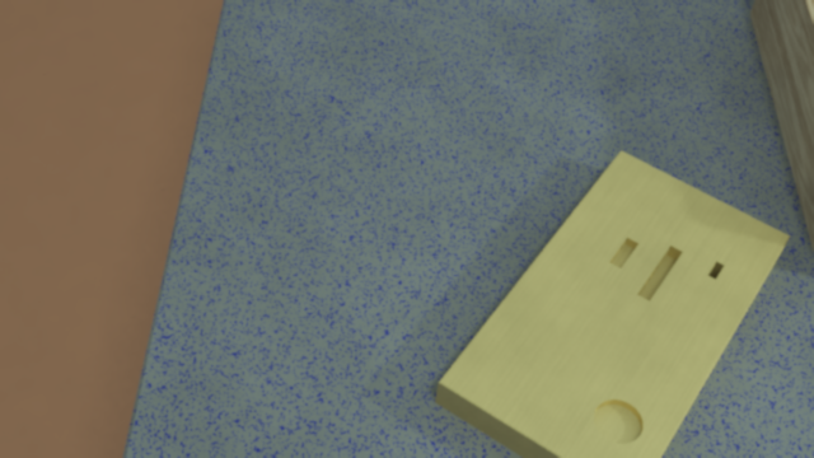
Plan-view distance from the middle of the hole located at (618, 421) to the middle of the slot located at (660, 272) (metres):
0.09 metres
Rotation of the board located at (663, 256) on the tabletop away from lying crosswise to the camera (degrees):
56°
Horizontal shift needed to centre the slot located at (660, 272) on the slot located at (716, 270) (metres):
0.03 metres
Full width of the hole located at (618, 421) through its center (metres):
0.02 metres
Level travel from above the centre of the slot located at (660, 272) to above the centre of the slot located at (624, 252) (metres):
0.02 metres
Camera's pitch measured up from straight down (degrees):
40°
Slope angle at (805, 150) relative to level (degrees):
90°
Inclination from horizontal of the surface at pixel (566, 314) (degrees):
0°
